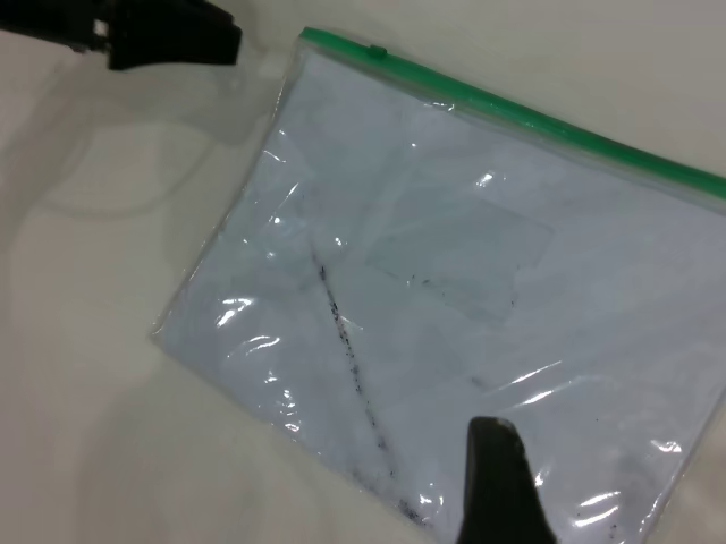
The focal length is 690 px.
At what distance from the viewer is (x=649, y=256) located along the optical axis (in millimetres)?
334

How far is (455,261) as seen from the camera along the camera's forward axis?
0.37 metres

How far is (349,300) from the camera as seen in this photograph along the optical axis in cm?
38.7

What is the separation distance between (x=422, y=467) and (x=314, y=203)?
0.534 feet

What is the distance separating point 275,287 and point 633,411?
0.668ft

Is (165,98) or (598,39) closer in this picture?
(598,39)

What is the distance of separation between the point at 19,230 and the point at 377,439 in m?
0.31

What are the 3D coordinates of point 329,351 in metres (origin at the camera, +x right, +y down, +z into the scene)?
(-0.015, 0.041, 0.385)

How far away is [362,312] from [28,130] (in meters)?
0.31

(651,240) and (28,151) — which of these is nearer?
(651,240)

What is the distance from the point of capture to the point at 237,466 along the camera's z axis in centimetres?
39.4

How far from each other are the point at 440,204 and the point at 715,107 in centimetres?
14.1

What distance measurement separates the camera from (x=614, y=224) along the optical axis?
1.126 feet

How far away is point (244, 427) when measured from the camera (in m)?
0.40

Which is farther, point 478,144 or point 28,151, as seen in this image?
point 28,151

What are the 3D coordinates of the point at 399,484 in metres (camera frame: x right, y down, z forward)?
(0.022, 0.106, 0.354)

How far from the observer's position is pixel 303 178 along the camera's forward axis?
41.5 centimetres

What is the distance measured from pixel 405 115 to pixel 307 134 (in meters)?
0.06

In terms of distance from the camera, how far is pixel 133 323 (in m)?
0.45

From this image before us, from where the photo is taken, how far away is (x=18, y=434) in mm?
457

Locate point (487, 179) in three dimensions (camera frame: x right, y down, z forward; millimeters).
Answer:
(70, -53, 372)
